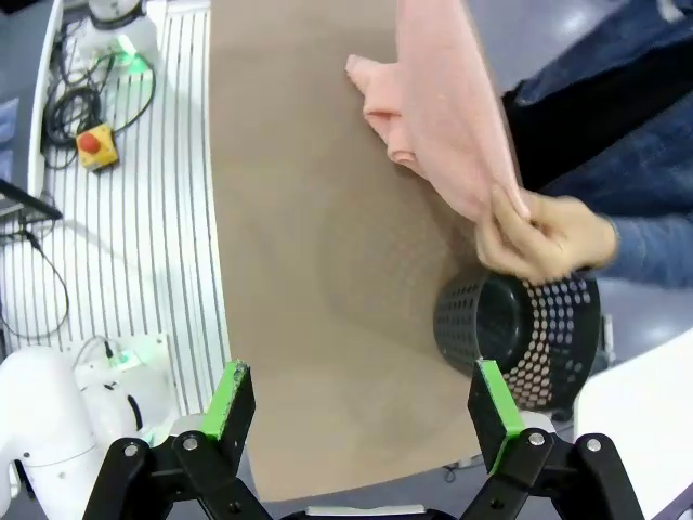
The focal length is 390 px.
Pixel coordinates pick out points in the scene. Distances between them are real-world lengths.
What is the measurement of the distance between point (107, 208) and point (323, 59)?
53.4 centimetres

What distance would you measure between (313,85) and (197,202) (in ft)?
1.063

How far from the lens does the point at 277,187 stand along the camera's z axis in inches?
25.27

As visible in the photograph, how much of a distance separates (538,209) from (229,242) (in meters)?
0.465

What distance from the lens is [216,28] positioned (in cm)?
65.0

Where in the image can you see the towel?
(444, 109)

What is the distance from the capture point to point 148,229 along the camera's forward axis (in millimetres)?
724

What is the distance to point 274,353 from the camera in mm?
612

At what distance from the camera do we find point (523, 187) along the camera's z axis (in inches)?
29.70

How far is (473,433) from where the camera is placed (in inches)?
26.29

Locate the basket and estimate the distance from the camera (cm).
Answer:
(520,325), 69.5 cm

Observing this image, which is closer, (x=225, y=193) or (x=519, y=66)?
(x=225, y=193)

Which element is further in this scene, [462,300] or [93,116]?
[93,116]

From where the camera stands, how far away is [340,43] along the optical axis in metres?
0.696

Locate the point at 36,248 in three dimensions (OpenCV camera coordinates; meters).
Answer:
(-0.676, -0.039, 0.664)

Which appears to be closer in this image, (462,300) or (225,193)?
(462,300)

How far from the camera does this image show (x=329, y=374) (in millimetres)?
627

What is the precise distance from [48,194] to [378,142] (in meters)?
0.722

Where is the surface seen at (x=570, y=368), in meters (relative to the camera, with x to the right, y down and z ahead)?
(0.358, 0.165, 0.547)
